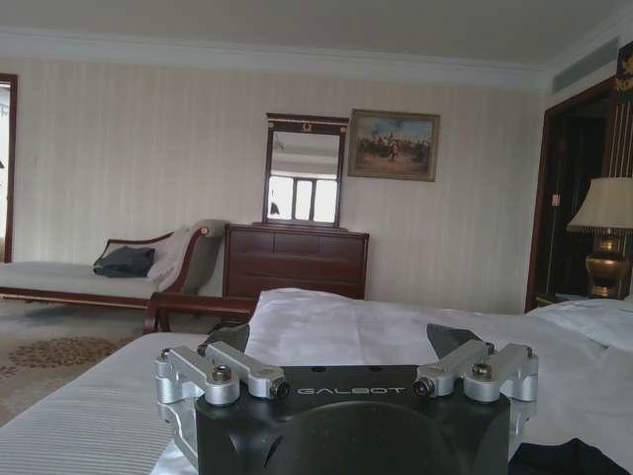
How far does the camera sit from the surface at column 123, row 287? Round it. Say it as you would aloud.
=> two hundred ninety-four centimetres
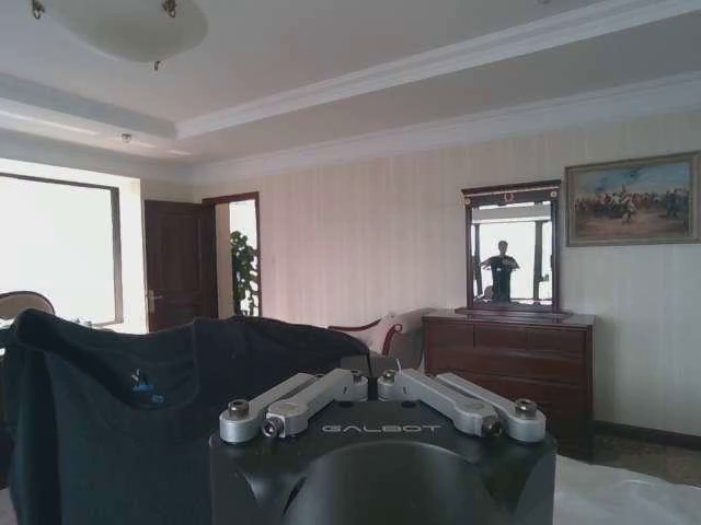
How far does the camera sit from the surface at column 204, row 46? Round it. Say it as you would aloud.
=> two hundred forty-six centimetres
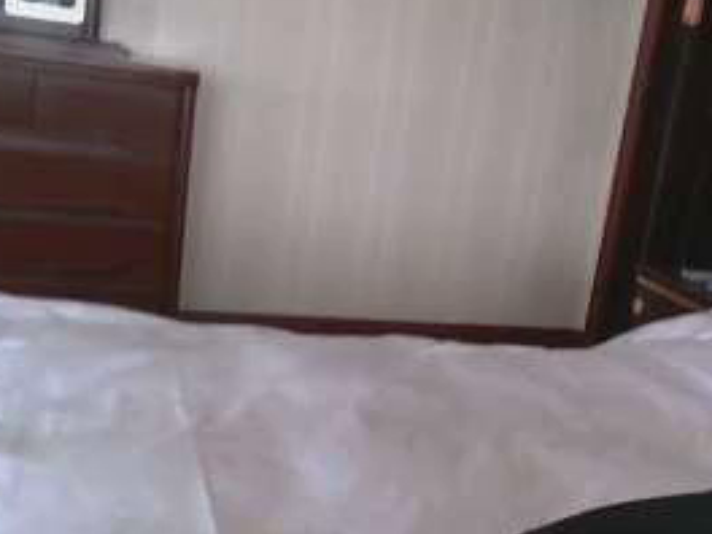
How far does the camera sit from the surface at column 543, row 200? Round it. Say it as you would aloud.
=> three hundred eighty-one centimetres
